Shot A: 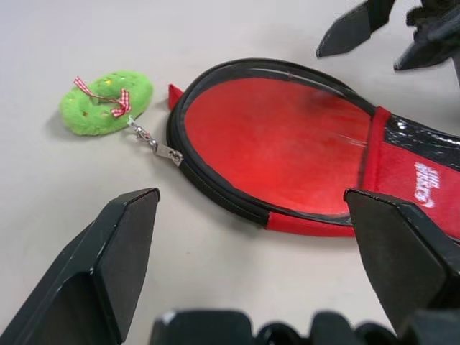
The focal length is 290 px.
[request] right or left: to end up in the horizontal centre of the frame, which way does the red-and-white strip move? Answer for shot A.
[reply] Right
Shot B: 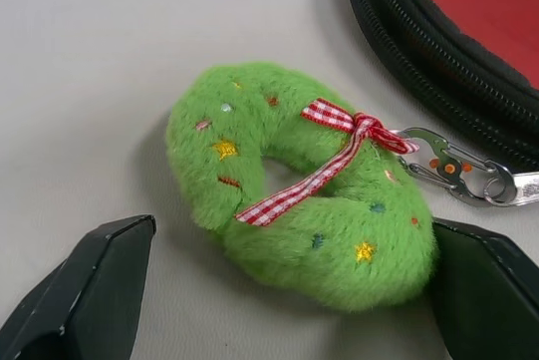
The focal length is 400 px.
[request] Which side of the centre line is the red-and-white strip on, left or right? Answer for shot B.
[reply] Right
